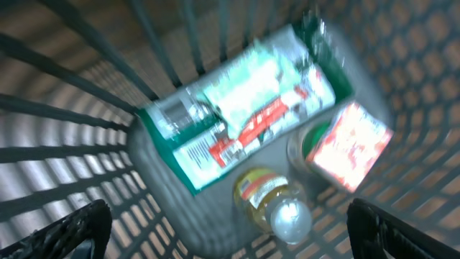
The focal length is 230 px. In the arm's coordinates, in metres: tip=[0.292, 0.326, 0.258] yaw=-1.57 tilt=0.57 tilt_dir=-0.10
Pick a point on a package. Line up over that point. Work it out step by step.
Package: pixel (352, 144)
Where the gripper would land: (218, 173)
Offset right in the picture ≈ 0.131 m
Offset up in the picture ≈ 0.037 m
Picture right, in the arm's axes = (cos(yaw), sin(yaw)) = (cos(-1.57), sin(-1.57)) = (0.001, -1.000)
Picture up, in the arm's axes = (-sin(yaw), cos(yaw)) = (1.000, 0.001)
Move = offset right × picture right + offset up × picture up = 0.131 × (0.001, -1.000) + 0.037 × (1.000, 0.001) = (0.037, -0.131) m
New position = tip + move = (0.292, 0.326) + (0.037, -0.131) = (0.329, 0.195) m
Distance to move = √(0.037² + (-0.131)²) = 0.136 m
Lined up before moving (within 0.02 m)? 0.136 ≥ 0.02, so no
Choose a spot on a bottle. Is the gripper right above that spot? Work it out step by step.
Bottle: pixel (270, 197)
Where the gripper would land: (218, 173)
Offset right in the picture ≈ 0.041 m
Offset up in the picture ≈ -0.010 m
Picture right, in the arm's axes = (cos(yaw), sin(yaw)) = (cos(-1.57), sin(-1.57)) = (0.001, -1.000)
Picture up, in the arm's axes = (-sin(yaw), cos(yaw)) = (1.000, 0.001)
Move = offset right × picture right + offset up × picture up = 0.041 × (0.001, -1.000) + (-0.010) × (1.000, 0.001) = (-0.010, -0.041) m
New position = tip + move = (0.292, 0.326) + (-0.010, -0.041) = (0.282, 0.285) m
Distance to move = √((-0.010)² + (-0.041)²) = 0.042 m
Lined up (within 0.02 m)? 0.042 ≥ 0.02, so no
